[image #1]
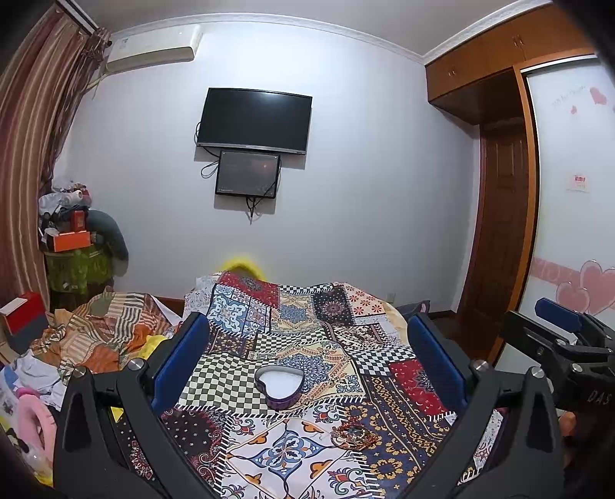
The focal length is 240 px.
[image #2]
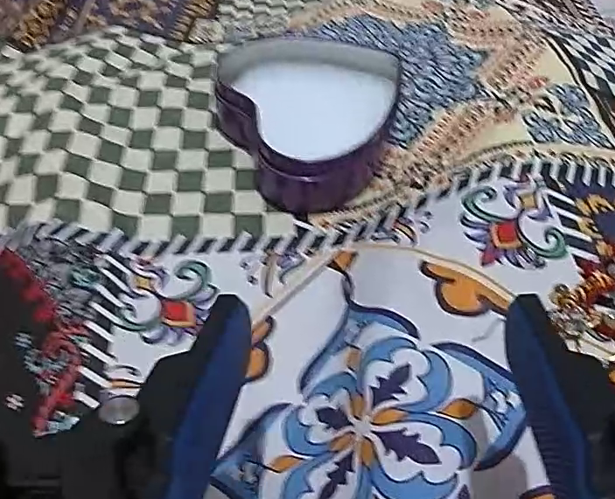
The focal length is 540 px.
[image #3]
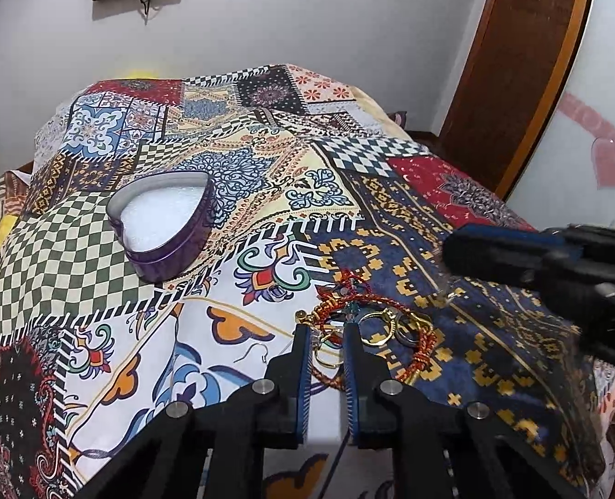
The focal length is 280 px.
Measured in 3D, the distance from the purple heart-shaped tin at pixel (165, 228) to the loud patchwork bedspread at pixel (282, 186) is 0.11m.
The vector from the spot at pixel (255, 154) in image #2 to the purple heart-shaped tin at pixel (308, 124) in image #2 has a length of 0.03m.
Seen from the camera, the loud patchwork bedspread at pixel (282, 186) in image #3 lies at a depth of 0.24m.
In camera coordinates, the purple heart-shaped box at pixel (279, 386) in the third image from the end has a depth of 0.40m.
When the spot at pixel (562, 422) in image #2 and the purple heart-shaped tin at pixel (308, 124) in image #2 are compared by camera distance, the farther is the purple heart-shaped tin at pixel (308, 124) in image #2.
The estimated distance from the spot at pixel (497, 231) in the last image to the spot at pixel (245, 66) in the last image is 1.46m.
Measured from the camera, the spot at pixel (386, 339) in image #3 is 0.13m away.
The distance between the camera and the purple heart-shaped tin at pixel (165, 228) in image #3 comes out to 0.20m.
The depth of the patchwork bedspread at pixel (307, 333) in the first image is 0.65m.
